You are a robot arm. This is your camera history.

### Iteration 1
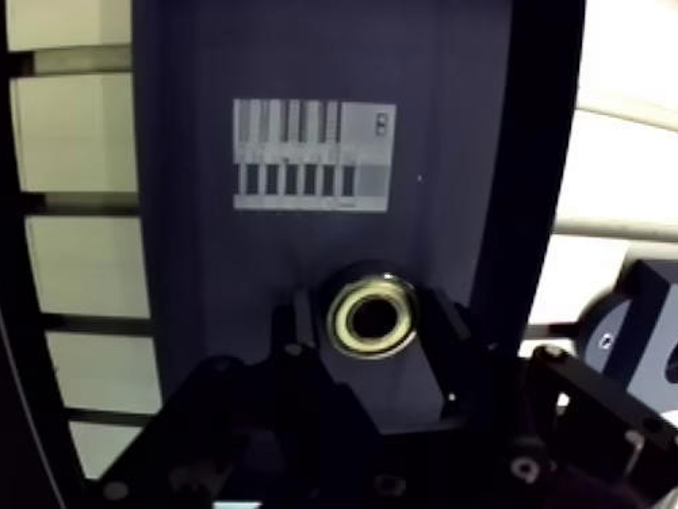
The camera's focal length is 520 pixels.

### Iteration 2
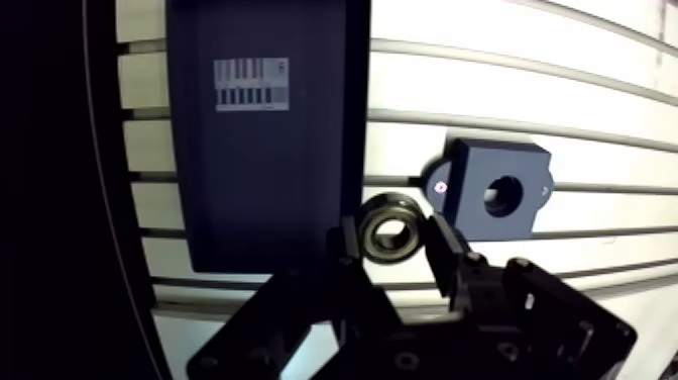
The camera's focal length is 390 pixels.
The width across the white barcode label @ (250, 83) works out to 0.036 metres.
